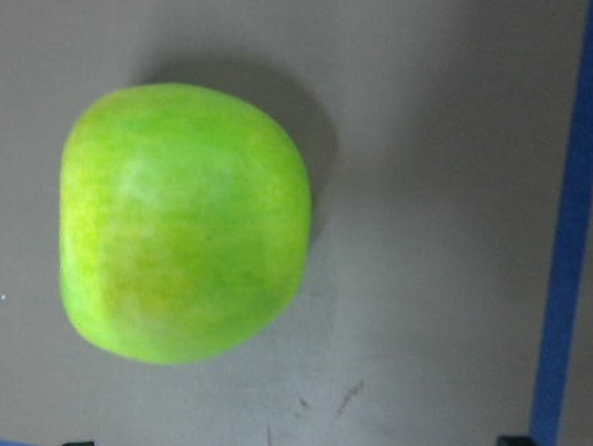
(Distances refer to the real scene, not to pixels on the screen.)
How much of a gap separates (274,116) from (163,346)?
93 millimetres

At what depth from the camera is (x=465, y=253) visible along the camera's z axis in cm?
23.0

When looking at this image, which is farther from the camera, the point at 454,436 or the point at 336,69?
the point at 454,436

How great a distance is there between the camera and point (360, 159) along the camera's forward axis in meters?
0.227

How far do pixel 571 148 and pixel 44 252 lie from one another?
0.634 feet

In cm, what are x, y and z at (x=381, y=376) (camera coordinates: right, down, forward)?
(3.1, 5.7, 24.5)

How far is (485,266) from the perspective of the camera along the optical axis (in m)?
0.230

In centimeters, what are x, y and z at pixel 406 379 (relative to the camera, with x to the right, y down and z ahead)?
(4.0, 5.7, 24.4)

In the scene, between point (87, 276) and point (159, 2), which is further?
point (159, 2)

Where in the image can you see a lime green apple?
(187, 223)

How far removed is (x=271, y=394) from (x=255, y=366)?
1.3 centimetres

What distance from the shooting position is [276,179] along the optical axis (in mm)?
175

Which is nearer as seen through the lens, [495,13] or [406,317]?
[495,13]

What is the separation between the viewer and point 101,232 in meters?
0.160

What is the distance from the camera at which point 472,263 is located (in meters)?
0.231

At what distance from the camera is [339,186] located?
0.753 feet

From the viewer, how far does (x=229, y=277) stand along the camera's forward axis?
6.60 inches

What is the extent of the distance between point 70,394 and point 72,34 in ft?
0.472
